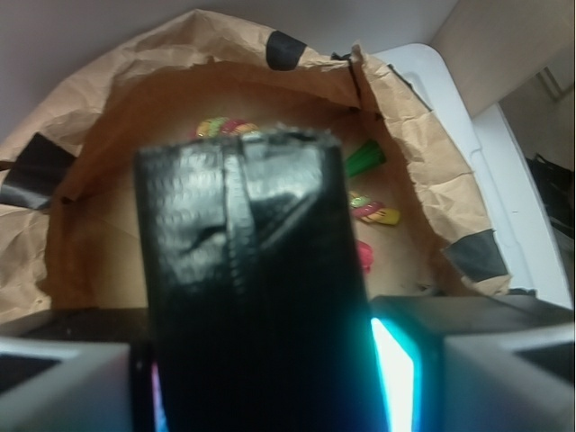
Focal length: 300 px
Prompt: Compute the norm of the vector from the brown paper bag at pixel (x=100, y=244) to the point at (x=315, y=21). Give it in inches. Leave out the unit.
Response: 8.8

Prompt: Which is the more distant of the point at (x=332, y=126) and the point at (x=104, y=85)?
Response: point at (x=332, y=126)

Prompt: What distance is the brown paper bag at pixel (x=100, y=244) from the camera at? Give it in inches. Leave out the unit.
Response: 8.8

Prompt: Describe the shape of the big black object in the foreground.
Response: roughly rectangular

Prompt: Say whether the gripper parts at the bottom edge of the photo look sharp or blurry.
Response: blurry

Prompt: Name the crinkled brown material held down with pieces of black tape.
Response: brown paper

